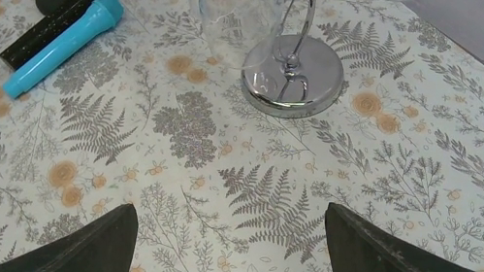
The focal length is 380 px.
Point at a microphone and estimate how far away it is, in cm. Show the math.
Pixel: (105, 11)
Edges: (10, 97), (118, 0)
Size in pixels = sqrt((118 - 10)^2 + (97 - 0)^2) = 145 px
Actual size ≈ 23.5 cm
Distance from the camera = focal length * actual size / size in pixels = 380 * 23.5 / 145 = 61.6 cm
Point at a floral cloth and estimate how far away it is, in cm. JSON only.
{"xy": [429, 144], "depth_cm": 48.3}
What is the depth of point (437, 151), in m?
0.477
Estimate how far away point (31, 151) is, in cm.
54.0
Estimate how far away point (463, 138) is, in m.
0.482
